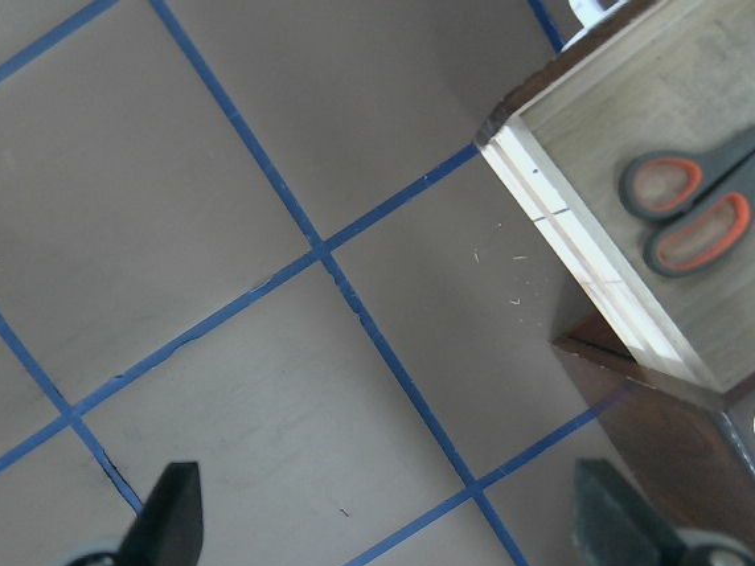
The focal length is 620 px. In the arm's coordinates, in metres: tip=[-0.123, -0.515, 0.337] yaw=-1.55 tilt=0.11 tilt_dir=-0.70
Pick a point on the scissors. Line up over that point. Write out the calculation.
Scissors: at (704, 191)
Where the gripper would land: (336, 312)
Offset right in the image ≈ 0.215 m
Offset up in the image ≈ 0.084 m
Image right, in the arm's axes = (cos(yaw), sin(yaw)) = (cos(-1.55), sin(-1.55)) = (0.021, -1.000)
Image up, in the arm's axes = (-sin(yaw), cos(yaw)) = (1.000, 0.021)
Move = offset right · image right + offset up · image up = 0.215 · (0.021, -1.000) + 0.084 · (1.000, 0.021) = (0.089, -0.213) m
Target = tip + move = (-0.123, -0.515) + (0.089, -0.213) = (-0.034, -0.728) m
Distance to move = √(0.089² + (-0.213)²) = 0.231 m
Lined up before the move (within 0.02 m)? 0.231 ≥ 0.02, so no
